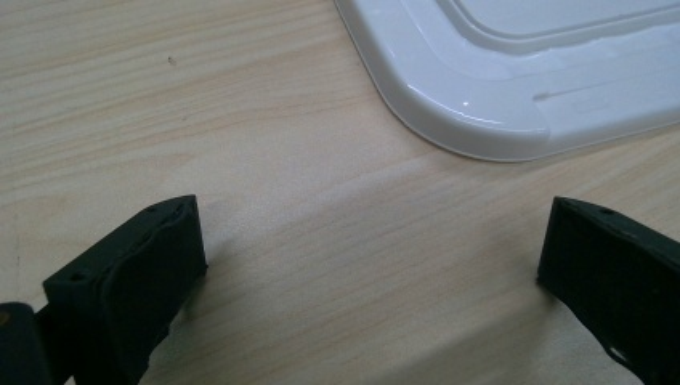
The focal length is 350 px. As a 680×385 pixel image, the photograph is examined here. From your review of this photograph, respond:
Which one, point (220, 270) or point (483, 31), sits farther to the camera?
point (483, 31)

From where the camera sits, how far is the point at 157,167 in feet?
0.367

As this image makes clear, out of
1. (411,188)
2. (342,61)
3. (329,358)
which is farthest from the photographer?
(342,61)

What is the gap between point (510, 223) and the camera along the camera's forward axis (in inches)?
4.07

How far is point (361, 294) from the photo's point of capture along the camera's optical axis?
9.4cm

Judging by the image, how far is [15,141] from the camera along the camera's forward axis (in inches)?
4.58

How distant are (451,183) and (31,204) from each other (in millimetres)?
130

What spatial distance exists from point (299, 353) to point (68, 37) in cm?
15.1

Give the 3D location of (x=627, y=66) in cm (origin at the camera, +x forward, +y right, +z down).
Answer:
(11.9, 9.9, -4.3)

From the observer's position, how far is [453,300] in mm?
94

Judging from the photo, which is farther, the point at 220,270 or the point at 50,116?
the point at 50,116

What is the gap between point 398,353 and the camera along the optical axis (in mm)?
88

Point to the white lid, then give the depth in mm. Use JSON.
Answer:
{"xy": [515, 82], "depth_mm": 111}

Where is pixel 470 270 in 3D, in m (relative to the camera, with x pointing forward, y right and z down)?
(0.097, 0.036, 0.022)

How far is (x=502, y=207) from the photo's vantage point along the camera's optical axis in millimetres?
106

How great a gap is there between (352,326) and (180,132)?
84 millimetres

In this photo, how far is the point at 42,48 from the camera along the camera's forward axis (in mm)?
135
